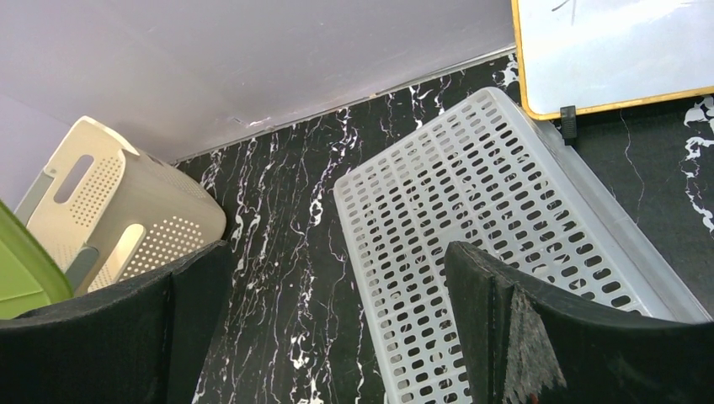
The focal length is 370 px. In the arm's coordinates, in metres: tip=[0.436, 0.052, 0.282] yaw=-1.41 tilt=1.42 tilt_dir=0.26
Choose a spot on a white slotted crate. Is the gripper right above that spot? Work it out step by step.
White slotted crate: at (482, 181)
Spot straight below the gripper: (497, 338)
Gap right in the picture ≈ 0.034 m (as if seen from straight overhead; perspective puts the point's pixel left of the landing spot)
Gap up in the picture ≈ 0.108 m
Picture right, in the arm's axes = (cos(yaw), sin(yaw)) = (cos(-1.41), sin(-1.41)) = (0.160, -0.987)
Picture up, in the arm's axes = (-sin(yaw), cos(yaw)) = (0.987, 0.160)
Move = gap right * picture right + gap up * picture up = 0.034 * (0.160, -0.987) + 0.108 * (0.987, 0.160) = (0.112, -0.016) m
New position = tip + move = (0.436, 0.052) + (0.112, -0.016) = (0.548, 0.036) m
Distance to move = sqrt(0.112^2 + (-0.016)^2) = 0.113 m
Lined up (within 0.02 m)? 0.113 >= 0.02, so no
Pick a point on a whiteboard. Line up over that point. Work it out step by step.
Whiteboard: at (615, 54)
Spot straight below the gripper: (497, 338)
Gap right in the picture ≈ 0.167 m
Gap up in the picture ≈ 0.221 m
Picture right, in the arm's axes = (cos(yaw), sin(yaw)) = (cos(-1.41), sin(-1.41)) = (0.160, -0.987)
Picture up, in the arm's axes = (-sin(yaw), cos(yaw)) = (0.987, 0.160)
Move = gap right * picture right + gap up * picture up = 0.167 * (0.160, -0.987) + 0.221 * (0.987, 0.160) = (0.245, -0.129) m
New position = tip + move = (0.436, 0.052) + (0.245, -0.129) = (0.681, -0.077) m
Distance to move = sqrt(0.245^2 + (-0.129)^2) = 0.277 m
Already lined up (within 0.02 m)? 0.277 >= 0.02, so no
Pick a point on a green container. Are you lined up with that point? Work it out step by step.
Green container: at (33, 281)
Spot straight below the gripper: (497, 338)
Gap right in the picture ≈ -0.405 m
Gap up in the picture ≈ 0.066 m
Picture right, in the arm's axes = (cos(yaw), sin(yaw)) = (cos(-1.41), sin(-1.41)) = (0.160, -0.987)
Picture up, in the arm's axes = (-sin(yaw), cos(yaw)) = (0.987, 0.160)
Move = gap right * picture right + gap up * picture up = -0.405 * (0.160, -0.987) + 0.066 * (0.987, 0.160) = (0.000, 0.410) m
New position = tip + move = (0.436, 0.052) + (0.000, 0.410) = (0.436, 0.462) m
Distance to move = sqrt(0.000^2 + 0.410^2) = 0.410 m
Lined up (within 0.02 m)? 0.410 >= 0.02, so no
